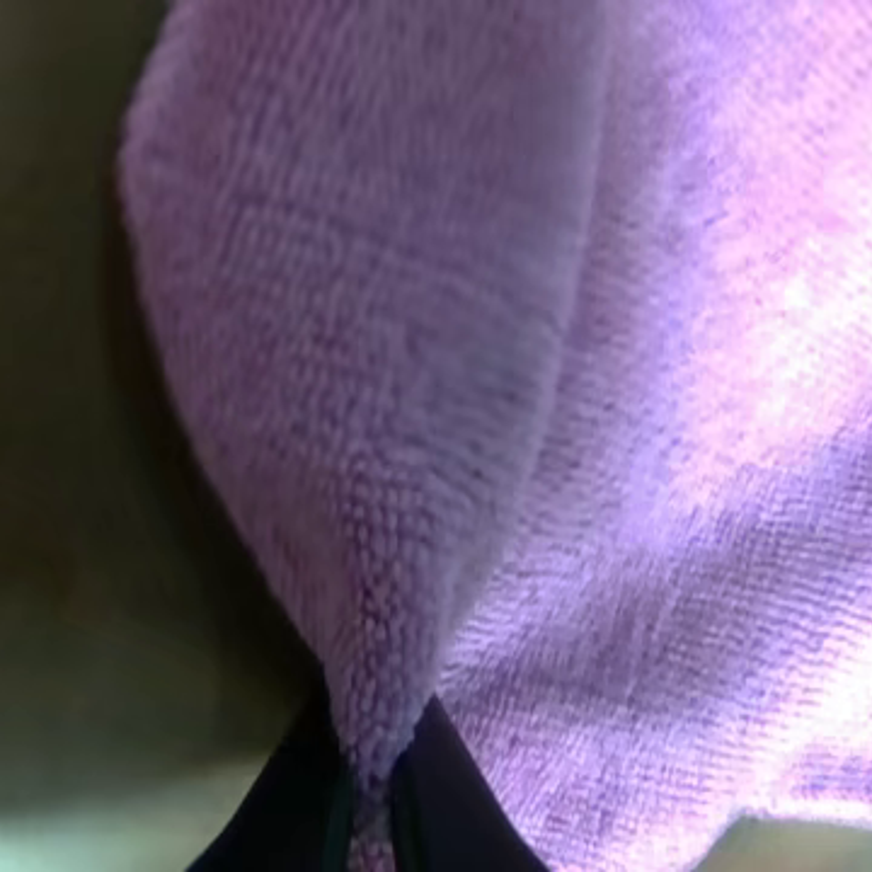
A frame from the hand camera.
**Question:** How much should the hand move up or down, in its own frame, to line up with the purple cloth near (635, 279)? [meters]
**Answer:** It's 0.045 meters up in the gripper's frame.

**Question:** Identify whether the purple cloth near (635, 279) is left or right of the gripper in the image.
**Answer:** Hmm, right.

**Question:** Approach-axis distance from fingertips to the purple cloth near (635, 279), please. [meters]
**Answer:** 0.034 meters.

